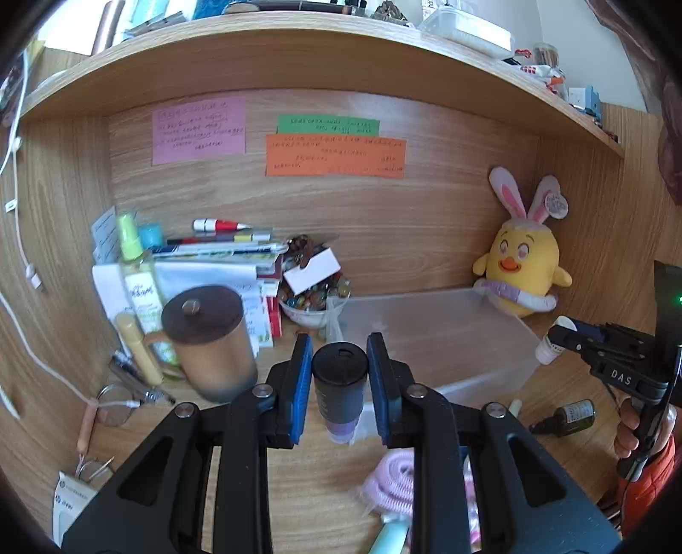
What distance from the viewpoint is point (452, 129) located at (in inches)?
14.08

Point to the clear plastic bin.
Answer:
[448, 337]

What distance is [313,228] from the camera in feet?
1.314

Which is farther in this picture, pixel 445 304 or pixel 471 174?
pixel 471 174

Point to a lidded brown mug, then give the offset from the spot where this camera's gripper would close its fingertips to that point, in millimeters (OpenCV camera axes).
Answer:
(209, 341), offset (-118, 24, 79)

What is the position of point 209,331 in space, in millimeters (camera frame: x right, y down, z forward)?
(-119, 50, 212)

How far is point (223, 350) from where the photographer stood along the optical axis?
0.738 feet

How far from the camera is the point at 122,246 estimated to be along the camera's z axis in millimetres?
184

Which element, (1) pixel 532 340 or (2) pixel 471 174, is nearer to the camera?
(1) pixel 532 340

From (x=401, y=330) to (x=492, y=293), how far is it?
0.156m

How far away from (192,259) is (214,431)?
0.763 feet

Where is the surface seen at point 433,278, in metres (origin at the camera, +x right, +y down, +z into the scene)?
(0.182, 0.005, 0.498)

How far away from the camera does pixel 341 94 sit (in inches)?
11.99

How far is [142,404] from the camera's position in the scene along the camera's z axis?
0.228 metres

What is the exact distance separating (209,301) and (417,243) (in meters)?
0.351

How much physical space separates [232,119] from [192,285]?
0.228 meters

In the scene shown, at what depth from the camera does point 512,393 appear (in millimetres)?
276

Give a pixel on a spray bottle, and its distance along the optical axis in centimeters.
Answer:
(139,281), 20.4 centimeters

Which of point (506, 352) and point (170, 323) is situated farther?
point (506, 352)

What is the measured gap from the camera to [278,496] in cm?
17.3
